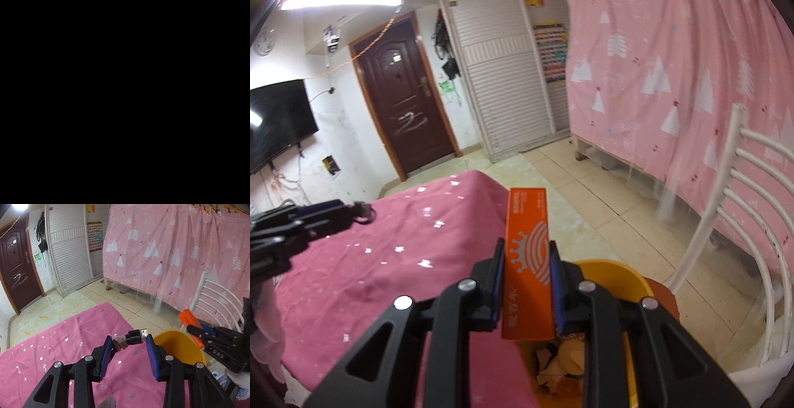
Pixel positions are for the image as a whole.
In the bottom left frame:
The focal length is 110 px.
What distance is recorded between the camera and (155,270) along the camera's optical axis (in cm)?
111.7

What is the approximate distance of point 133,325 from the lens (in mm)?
1225

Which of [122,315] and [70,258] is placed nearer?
[122,315]

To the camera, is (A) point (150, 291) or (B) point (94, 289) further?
(B) point (94, 289)

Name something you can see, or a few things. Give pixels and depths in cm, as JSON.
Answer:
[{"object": "pink tree-print curtain", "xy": [162, 246], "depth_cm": 97.0}, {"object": "box", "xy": [188, 318], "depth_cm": 18.5}, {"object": "yellow bin", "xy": [179, 344], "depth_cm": 38.3}, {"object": "pink star-print tablecloth", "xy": [68, 341], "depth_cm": 22.6}]

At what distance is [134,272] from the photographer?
4.277 feet

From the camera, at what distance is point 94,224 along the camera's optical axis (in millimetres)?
1568

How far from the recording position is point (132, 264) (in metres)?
1.289

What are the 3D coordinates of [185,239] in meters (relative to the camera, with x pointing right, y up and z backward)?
(0.582, 0.666, -0.775)

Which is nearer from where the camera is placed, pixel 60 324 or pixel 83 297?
pixel 60 324

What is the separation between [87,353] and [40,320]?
1.730 metres

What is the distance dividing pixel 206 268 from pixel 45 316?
7.487ft

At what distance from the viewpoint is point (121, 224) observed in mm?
1130

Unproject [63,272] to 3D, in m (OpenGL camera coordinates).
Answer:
(-1.090, 0.605, -1.586)

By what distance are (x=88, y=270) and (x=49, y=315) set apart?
1.152 meters

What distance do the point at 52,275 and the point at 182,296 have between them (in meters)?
2.143

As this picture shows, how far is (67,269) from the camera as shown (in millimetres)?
1618

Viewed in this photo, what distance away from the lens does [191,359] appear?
1.067 feet
